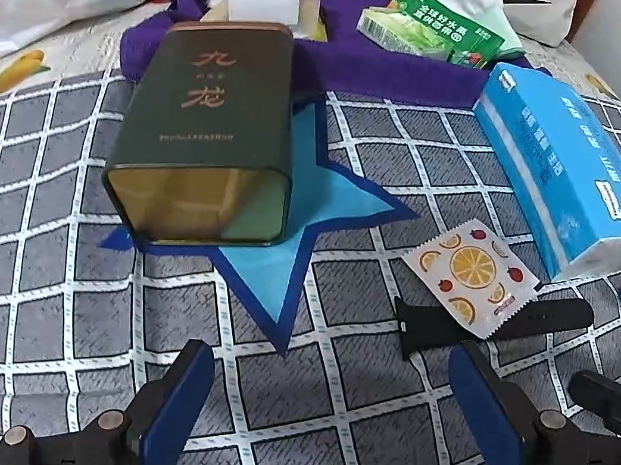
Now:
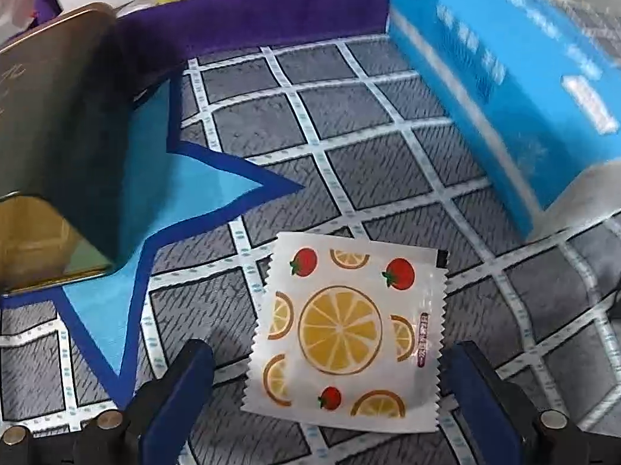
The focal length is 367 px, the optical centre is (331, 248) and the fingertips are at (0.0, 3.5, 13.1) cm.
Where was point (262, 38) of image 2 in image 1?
[387, 93]
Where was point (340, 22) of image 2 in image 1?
[443, 95]
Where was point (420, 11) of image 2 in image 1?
[507, 106]
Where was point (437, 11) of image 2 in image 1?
[523, 113]
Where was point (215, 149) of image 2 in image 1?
[358, 173]
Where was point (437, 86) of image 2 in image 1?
[506, 163]
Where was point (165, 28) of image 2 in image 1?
[321, 62]
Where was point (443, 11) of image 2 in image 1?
[528, 115]
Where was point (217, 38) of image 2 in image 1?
[355, 83]
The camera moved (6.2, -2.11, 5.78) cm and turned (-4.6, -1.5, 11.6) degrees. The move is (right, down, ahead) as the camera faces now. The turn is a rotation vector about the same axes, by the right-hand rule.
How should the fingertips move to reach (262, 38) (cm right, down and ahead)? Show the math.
In image 1: (387, 93)
Lens distortion: too large to triangulate
Depth ≈ 18.5 cm
Right of the camera ≈ -4.0 cm
Down from the camera ≈ -12.2 cm
Offset = (right, down, depth) - fingertips = (-4.0, -12.2, 18.5) - (0.0, 3.5, 13.1) = (-4.0, -15.7, 5.4) cm
Between the fingers? no
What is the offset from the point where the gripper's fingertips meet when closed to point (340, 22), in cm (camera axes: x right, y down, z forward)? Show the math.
In image 1: (443, 95)
Lens distortion: too large to triangulate
Depth ≈ 18.7 cm
Right of the camera ≈ 0.5 cm
Down from the camera ≈ -13.5 cm
Offset = (right, down, depth) - fingertips = (0.5, -13.5, 18.7) - (0.0, 3.5, 13.1) = (0.5, -17.0, 5.6) cm
Between the fingers? no
